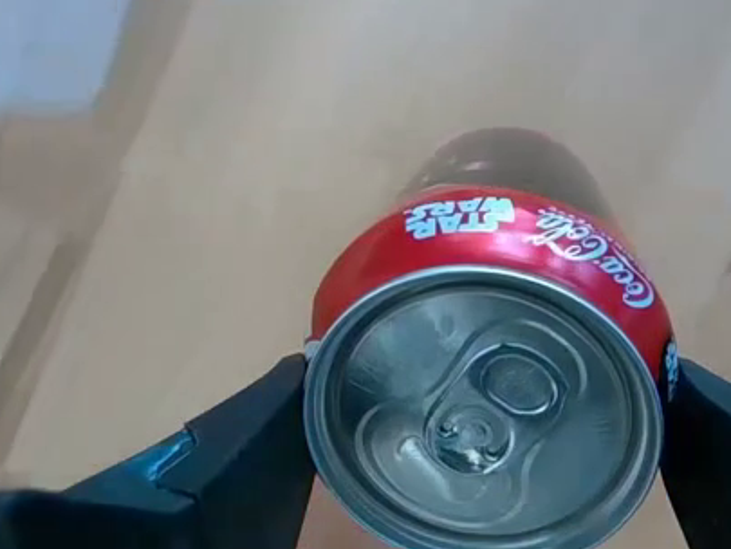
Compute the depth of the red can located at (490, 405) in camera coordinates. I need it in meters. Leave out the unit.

0.090

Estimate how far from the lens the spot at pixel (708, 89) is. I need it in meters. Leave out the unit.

0.222

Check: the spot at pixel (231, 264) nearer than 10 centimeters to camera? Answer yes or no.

no

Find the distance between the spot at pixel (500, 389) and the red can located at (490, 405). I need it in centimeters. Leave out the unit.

0.3

